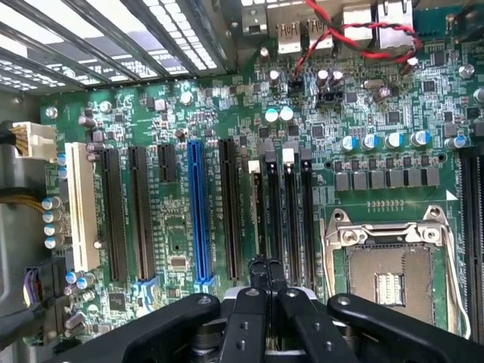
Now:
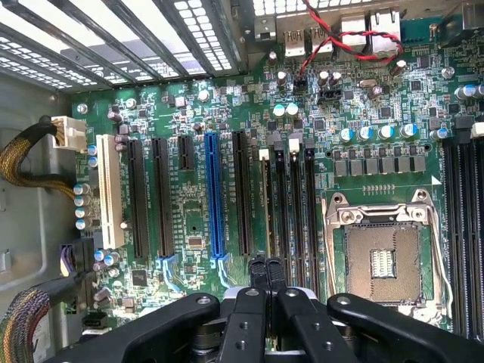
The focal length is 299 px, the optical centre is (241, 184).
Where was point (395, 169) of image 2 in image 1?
[404, 183]
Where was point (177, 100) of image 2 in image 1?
[157, 103]
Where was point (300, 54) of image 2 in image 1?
[296, 50]
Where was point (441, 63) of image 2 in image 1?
[458, 60]
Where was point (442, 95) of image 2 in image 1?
[459, 98]
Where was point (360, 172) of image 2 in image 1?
[364, 185]
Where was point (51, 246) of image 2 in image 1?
[16, 268]
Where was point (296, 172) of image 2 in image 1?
[291, 185]
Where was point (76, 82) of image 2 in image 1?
[41, 83]
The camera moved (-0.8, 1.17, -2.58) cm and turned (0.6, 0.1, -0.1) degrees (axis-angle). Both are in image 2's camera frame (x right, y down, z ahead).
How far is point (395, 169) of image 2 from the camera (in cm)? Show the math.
Match in image 1: (404, 183)
Lens distortion: small
Without the rotation = (404, 183) rotated by (-0.6, -0.1, 0.1) degrees = (403, 186)
Parallax in y = 186 - 169 = 17 px
Pixels from centre = 186 - 184 = 2 px
Depth = (focal length * move down - pixels from centre * move ahead) / parallax = (299 * 1.17 - 2 * (-2.58)) / 17 = (349.83 - (-5.16)) / 17 = 354.99 / 17 = 20.9 cm
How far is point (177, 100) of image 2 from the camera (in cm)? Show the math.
Match in image 1: (157, 103)
Lens distortion: small
Without the rotation = (157, 103) rotated by (-0.6, -0.1, 0.1) degrees = (157, 106)
Parallax in x = 157 - 177 = -20 px
Pixels from centre = 157 - 241 = -84 px
Depth = (focal length * move right - pixels from centre * move ahead) / parallax = (299 * (-0.8) - (-84) * (-2.58)) / (-20) = (-239.2 - 216.72) / (-20) = -455.92 / (-20) = 22.8 cm
